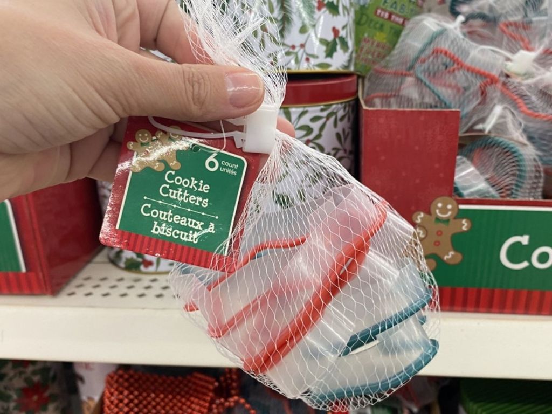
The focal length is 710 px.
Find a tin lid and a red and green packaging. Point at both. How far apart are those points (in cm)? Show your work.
Tin lid: at (319, 89), depth ≈ 41.8 cm
Red and green packaging: at (178, 193), depth ≈ 31.0 cm
Difference across the image ≈ 9.2 cm
Depth difference = 41.8 - 31.0 = 10.8 cm
Total distance = √(difference across the image² + depth difference²) = √(9.2² + 10.8²) = 14.2 cm
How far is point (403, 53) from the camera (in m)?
0.459
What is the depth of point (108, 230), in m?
0.310
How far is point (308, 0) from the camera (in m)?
0.404
